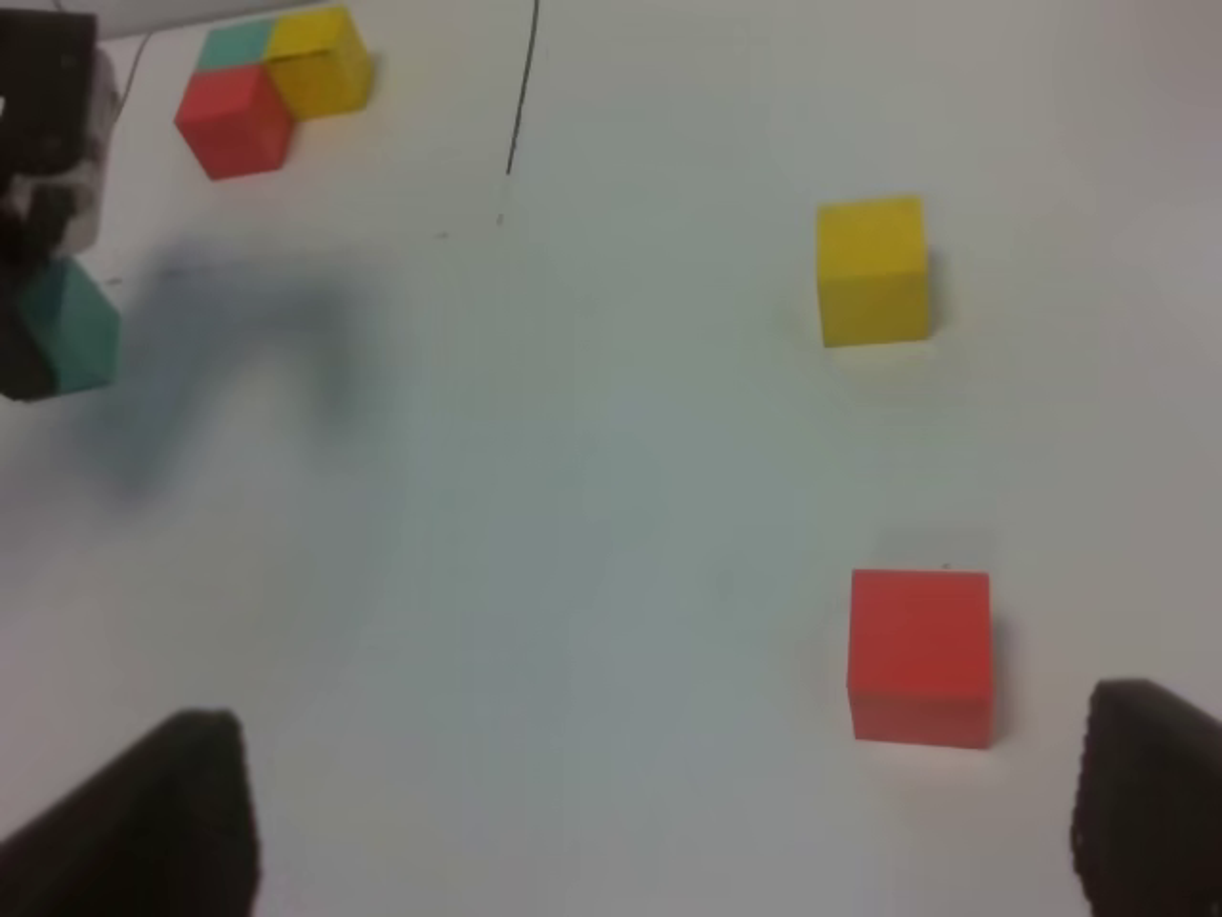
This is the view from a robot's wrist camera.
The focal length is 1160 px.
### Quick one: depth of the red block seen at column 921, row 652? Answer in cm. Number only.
31.3

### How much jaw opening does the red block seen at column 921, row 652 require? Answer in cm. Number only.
3.7

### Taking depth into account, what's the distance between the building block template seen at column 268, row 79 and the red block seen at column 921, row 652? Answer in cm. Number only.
41.1

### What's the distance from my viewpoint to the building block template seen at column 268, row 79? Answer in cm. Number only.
55.0

